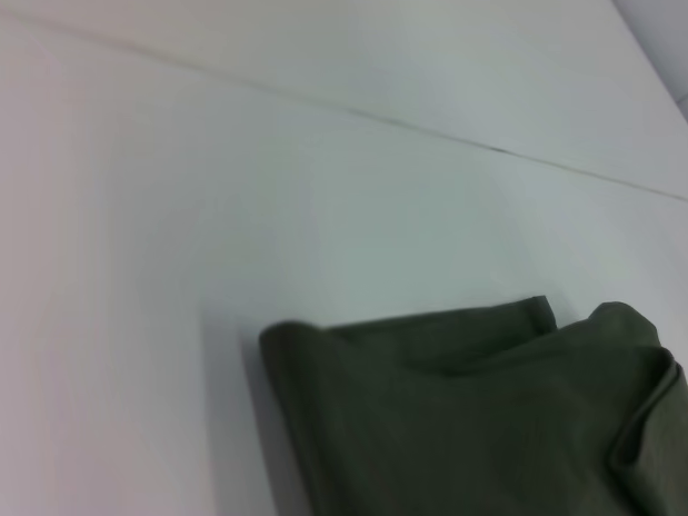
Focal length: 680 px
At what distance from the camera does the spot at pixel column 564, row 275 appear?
0.477 metres

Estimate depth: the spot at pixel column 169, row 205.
0.301 metres

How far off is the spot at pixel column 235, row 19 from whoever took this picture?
0.401 metres

